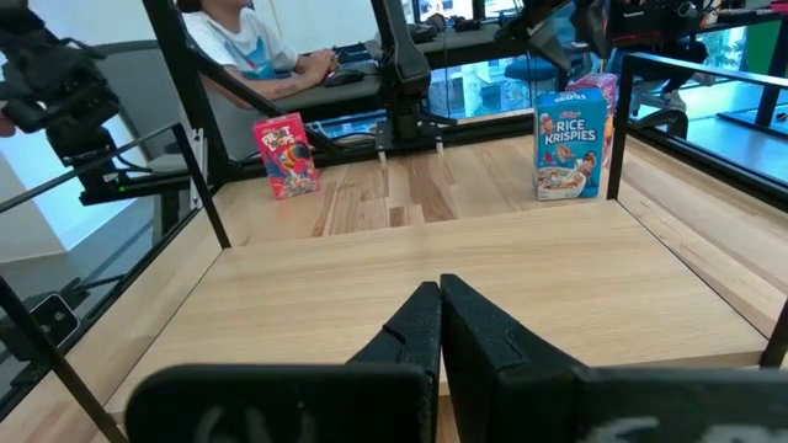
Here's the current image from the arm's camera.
Input: Give the two-axis move, ignoring depth, that centers the gripper on the blue box at x=570, y=112. Use mm.
Output: right by 180, up by 15
Input: How far does the black frame rail at x=17, y=313 sit from the gripper fingertips in mm? Leave out the unit.
Output: 268
Input: i need the depth for the blue box at x=570, y=112
Use mm. Leave out the unit.
Output: 450
